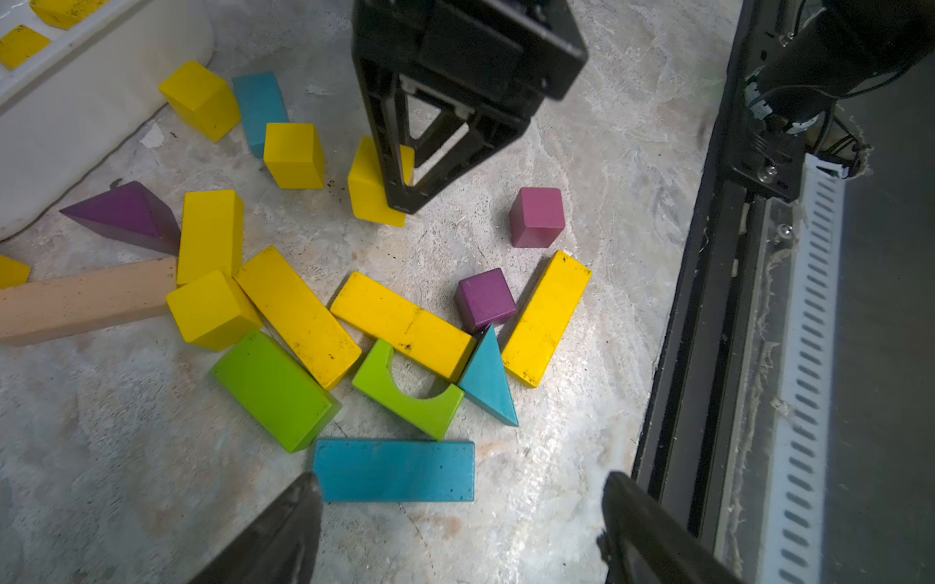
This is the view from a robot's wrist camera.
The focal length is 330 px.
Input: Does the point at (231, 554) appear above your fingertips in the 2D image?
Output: No
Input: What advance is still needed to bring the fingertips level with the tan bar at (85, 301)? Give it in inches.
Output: About 4 in
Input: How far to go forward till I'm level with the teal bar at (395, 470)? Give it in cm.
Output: About 6 cm
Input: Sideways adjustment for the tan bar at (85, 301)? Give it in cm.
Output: 21 cm left
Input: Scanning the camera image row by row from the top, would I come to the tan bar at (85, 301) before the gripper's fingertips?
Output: Yes
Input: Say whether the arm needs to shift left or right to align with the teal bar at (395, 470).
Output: Left
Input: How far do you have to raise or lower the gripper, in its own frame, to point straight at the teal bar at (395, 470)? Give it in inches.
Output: 3 in down
